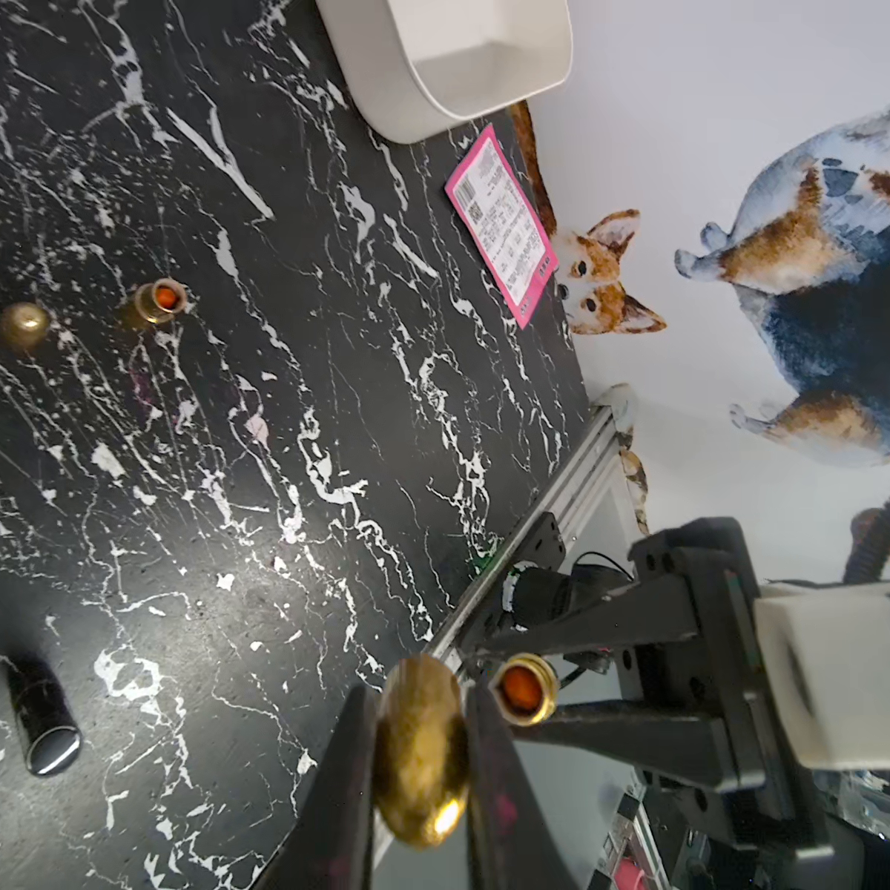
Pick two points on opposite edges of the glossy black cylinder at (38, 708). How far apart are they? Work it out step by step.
True size ≈ 2.4 cm
Edges: (14, 714), (67, 701)
Size in pixels = √((67 - 14)² + (714 - 701)²) = 55 px
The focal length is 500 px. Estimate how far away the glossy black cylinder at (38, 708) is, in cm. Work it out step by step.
Distance from the camera = focal length · true size / size in pixels = 500 · 2.4 / 55 = 21.8 cm
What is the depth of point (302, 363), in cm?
36.9
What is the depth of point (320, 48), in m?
0.374
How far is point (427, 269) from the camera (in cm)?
45.7
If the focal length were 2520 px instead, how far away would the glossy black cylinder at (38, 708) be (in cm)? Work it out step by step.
Distance from the camera = focal length · true size / size in pixels = 2520 · 2.4 / 55 = 110.0 cm
